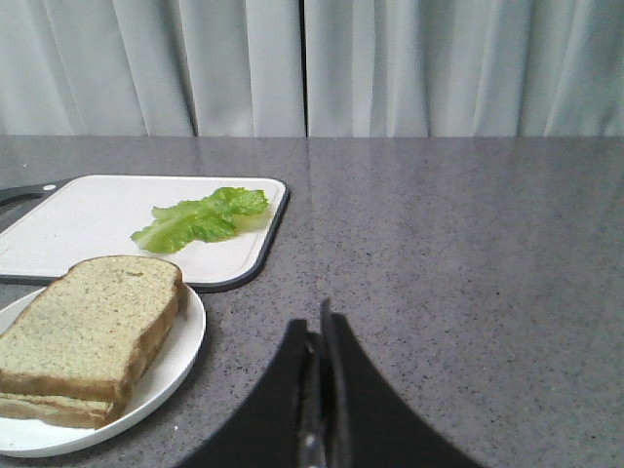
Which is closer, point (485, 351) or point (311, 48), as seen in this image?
point (485, 351)

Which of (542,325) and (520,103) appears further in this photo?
(520,103)

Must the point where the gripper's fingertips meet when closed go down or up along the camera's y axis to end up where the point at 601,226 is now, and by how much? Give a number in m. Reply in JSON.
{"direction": "up", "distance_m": 0.028}

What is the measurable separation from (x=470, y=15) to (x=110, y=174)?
1.885 ft

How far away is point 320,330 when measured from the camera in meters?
0.104

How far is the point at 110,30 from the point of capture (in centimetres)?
77.2

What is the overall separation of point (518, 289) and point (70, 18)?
76.0 cm

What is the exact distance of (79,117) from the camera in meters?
0.858

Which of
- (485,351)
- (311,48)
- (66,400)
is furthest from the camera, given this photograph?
(311,48)

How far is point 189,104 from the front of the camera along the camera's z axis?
0.837 metres

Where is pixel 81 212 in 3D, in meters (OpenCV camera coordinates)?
(-0.277, -0.013, 0.589)

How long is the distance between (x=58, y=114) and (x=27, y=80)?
0.232ft

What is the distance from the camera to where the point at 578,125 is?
0.768 meters

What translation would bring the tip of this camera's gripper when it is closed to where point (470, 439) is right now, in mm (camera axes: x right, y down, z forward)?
(98, 103, 187)

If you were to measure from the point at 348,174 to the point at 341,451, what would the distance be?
62.0 cm

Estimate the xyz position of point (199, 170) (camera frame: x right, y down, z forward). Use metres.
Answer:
(-0.162, -0.078, 0.711)

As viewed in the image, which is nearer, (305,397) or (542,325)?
(305,397)

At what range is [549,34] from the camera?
0.706m

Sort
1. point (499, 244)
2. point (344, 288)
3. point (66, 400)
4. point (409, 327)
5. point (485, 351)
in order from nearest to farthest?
point (66, 400), point (485, 351), point (409, 327), point (344, 288), point (499, 244)

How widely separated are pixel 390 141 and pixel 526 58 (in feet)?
0.756

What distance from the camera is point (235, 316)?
41.5 cm

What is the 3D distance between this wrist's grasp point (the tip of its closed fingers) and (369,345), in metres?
0.272

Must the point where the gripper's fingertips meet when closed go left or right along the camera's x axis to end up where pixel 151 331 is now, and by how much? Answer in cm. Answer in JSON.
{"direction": "left", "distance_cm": 11.7}

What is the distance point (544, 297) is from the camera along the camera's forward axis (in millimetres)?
421

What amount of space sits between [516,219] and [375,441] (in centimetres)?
52.8

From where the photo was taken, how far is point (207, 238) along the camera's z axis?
1.703 ft

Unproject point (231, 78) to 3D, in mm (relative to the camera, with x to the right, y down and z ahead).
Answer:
(-129, -240, 802)
